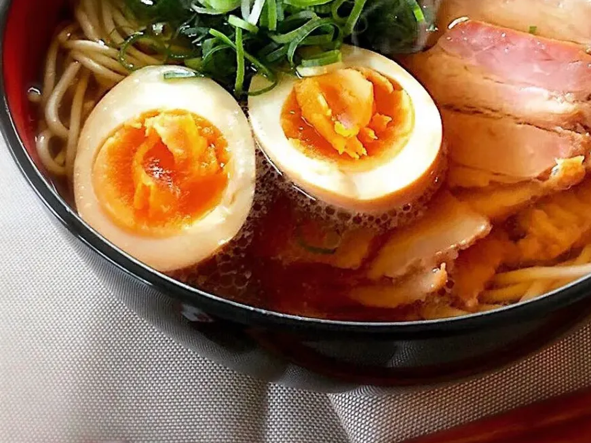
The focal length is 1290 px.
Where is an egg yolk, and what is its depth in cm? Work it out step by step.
Location: (161, 171)
Endpoints: (100, 202), (224, 140)
Span in pixels = sqrt((224 - 100)^2 + (202 - 140)^2) = 139 px
Actual span ≈ 3.3 cm
Distance = focal length * actual span / span in pixels = 1290 * 3.3 / 139 = 30.6 cm
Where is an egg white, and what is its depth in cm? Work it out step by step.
Location: (169, 99)
Endpoints: (151, 67), (188, 266)
Span in pixels = sqrt((188 - 151)^2 + (266 - 67)^2) = 202 px
Actual span ≈ 4.9 cm
Distance = focal length * actual span / span in pixels = 1290 * 4.9 / 202 = 31.3 cm
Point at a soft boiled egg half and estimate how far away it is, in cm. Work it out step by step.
Location: (165, 168)
Endpoints: (163, 66), (168, 271)
Span in pixels = sqrt((168 - 163)^2 + (271 - 66)^2) = 205 px
Actual span ≈ 4.9 cm
Distance = focal length * actual span / span in pixels = 1290 * 4.9 / 205 = 30.8 cm
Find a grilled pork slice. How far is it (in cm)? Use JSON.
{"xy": [523, 78], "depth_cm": 33.1}
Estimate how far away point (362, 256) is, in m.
0.30
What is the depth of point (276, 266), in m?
0.31
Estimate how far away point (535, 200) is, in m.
0.31
